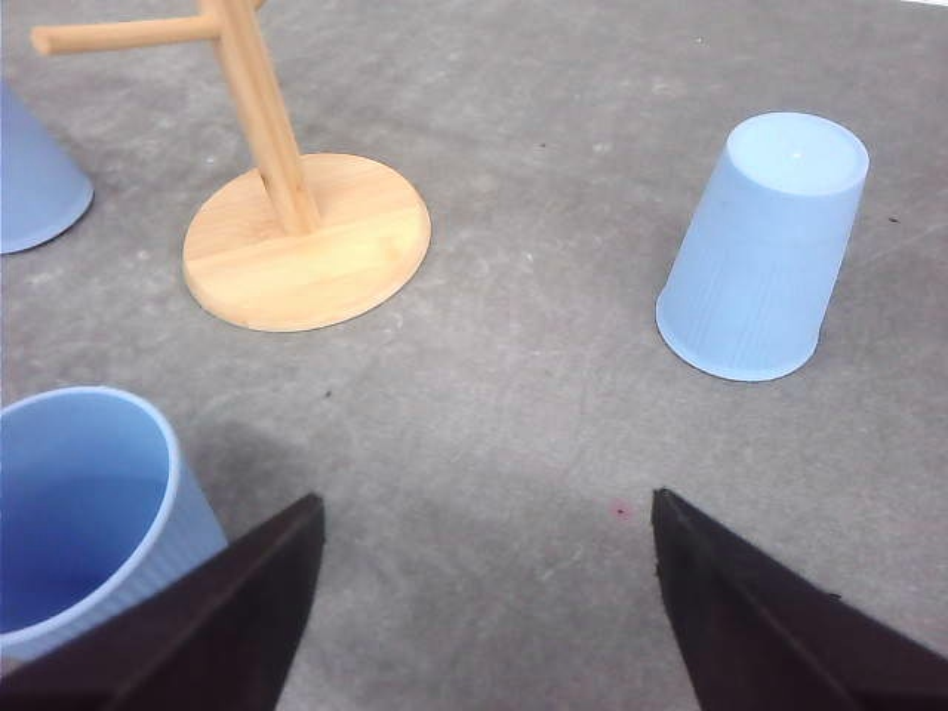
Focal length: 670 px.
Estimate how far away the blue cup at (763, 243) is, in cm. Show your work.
Real size ≈ 12.6 cm
Opposite edges: (719, 375), (806, 115)
Size in the image = √((806 − 719)² + (375 − 115)²) = 274 px
Distance from the camera = focal length × real size ÷ size in the image = 670 × 12.6 ÷ 274 = 30.8 cm
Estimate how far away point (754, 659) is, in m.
0.087
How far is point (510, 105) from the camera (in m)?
0.507
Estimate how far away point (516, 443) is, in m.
0.327
